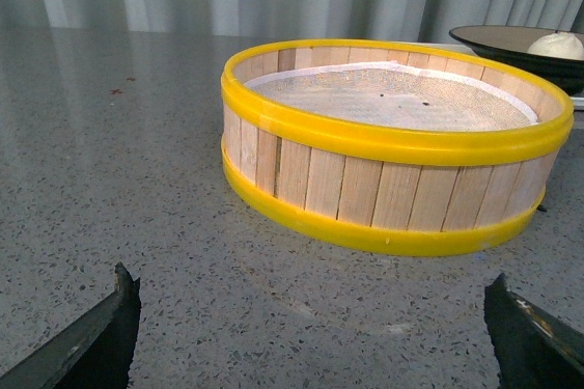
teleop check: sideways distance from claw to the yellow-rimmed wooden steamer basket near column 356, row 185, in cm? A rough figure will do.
right: 3
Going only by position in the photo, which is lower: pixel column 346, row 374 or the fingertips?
pixel column 346, row 374
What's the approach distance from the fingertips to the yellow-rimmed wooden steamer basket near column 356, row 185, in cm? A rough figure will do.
10
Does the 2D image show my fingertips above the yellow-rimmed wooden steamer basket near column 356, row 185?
no
